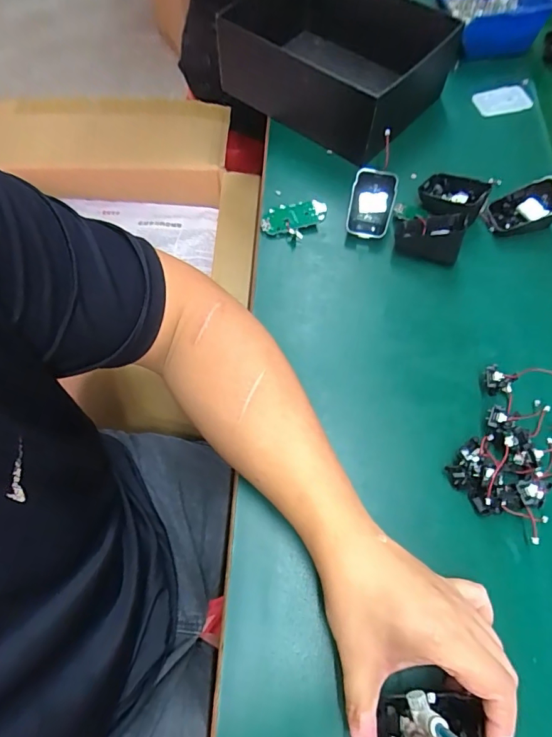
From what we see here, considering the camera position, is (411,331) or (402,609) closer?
(402,609)

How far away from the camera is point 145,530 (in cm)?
44.5

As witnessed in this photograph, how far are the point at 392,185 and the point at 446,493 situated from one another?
0.322 meters

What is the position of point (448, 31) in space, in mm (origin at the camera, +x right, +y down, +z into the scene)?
(193, -375, 527)

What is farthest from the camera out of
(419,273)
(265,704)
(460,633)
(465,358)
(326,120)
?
(326,120)

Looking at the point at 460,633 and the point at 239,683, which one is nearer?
the point at 460,633

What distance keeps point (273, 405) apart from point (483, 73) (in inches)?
22.23

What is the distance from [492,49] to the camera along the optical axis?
0.622 m

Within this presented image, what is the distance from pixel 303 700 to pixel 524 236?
0.496 meters

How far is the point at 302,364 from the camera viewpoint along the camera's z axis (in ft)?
1.451

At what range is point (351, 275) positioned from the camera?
48.2cm

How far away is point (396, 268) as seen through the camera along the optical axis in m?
0.487

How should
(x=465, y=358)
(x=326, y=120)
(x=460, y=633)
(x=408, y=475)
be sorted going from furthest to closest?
(x=326, y=120)
(x=465, y=358)
(x=408, y=475)
(x=460, y=633)

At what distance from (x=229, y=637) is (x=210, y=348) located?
0.225 meters

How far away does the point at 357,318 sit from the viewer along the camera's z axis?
1.486ft

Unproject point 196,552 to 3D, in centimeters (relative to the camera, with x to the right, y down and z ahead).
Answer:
(-9.0, 20.8, 48.9)

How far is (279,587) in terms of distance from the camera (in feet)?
1.139

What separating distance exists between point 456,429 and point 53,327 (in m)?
0.334

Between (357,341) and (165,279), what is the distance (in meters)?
0.196

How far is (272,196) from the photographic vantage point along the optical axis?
1.732 feet

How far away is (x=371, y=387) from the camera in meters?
0.424

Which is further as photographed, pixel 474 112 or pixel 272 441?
pixel 474 112

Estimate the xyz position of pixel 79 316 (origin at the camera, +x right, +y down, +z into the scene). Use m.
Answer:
(-0.132, -0.034, 0.300)
